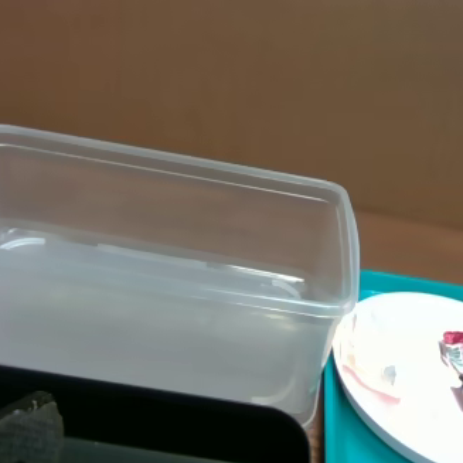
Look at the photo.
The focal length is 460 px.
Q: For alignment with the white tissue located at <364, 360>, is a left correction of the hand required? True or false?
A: false
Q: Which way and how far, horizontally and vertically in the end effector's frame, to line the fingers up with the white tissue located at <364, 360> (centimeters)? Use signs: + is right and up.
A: [6.1, -15.0]
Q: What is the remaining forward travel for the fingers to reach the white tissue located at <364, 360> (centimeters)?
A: 20.6
